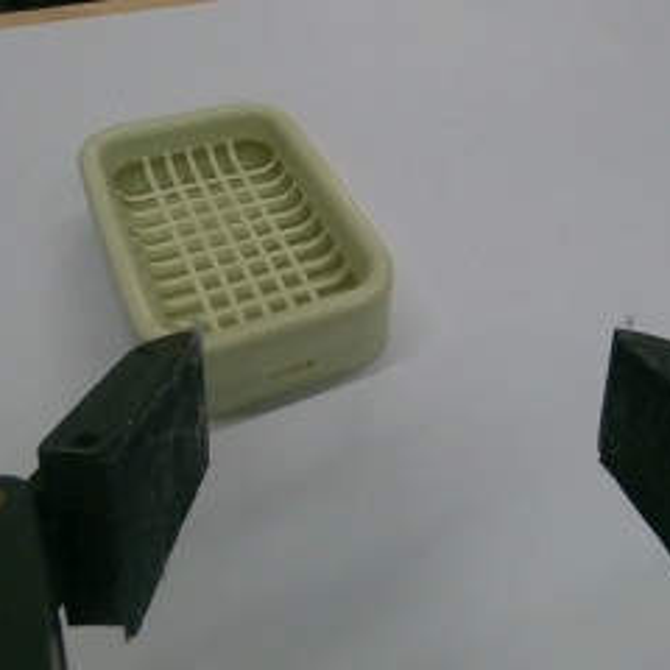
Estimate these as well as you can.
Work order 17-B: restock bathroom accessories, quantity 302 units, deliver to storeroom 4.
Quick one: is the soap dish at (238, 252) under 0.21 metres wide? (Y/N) Y
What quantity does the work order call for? 302 units
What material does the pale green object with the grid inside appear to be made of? Molded plastic
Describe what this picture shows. A pale green soap dish with a grid insert sits on a white surface, with two dark gripper fingers in the foreground.
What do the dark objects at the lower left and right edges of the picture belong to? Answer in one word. Gripper
